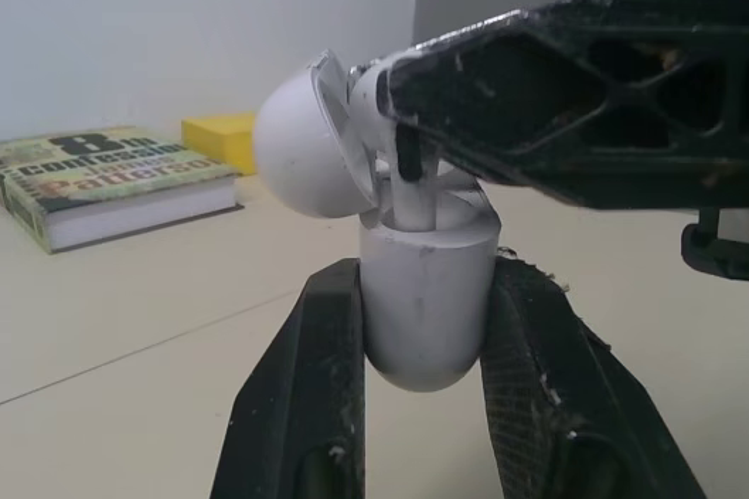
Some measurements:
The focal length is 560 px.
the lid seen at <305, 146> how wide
about 0.6 in
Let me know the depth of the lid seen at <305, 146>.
about 2.8 in
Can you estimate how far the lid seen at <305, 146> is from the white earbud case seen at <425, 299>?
about 1.0 in
